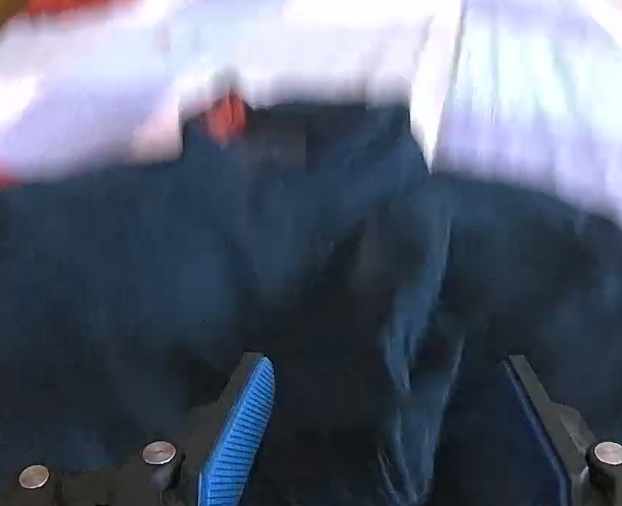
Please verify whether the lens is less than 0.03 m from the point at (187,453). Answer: No.
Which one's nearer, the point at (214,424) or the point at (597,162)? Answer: The point at (214,424).
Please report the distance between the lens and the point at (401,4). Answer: 0.724 m.
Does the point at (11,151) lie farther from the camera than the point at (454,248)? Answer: Yes.
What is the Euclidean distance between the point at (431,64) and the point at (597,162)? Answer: 0.253 m.
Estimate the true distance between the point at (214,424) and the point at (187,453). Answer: 0.009 m.
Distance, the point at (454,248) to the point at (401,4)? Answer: 0.671 m.
